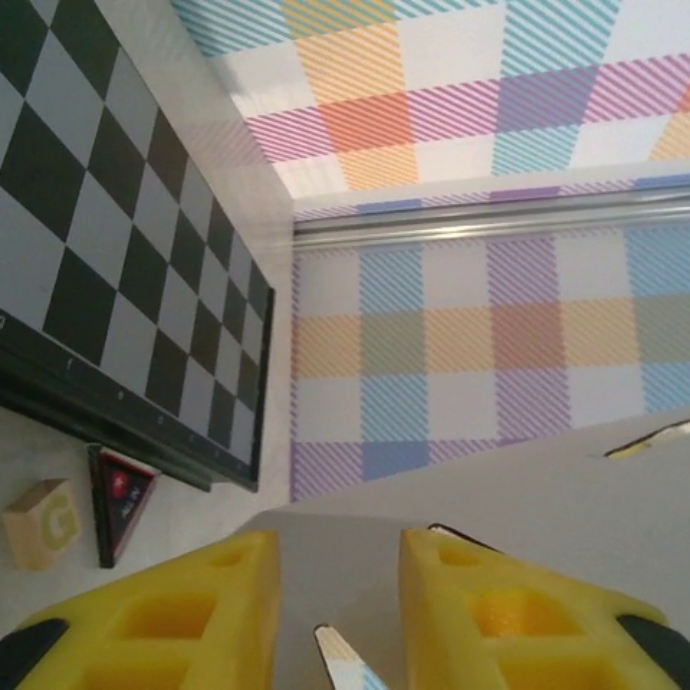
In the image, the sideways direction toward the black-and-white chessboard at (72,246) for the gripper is left.
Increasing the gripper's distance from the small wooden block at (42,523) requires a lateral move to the right.
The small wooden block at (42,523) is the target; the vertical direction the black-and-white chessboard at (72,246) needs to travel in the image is down.
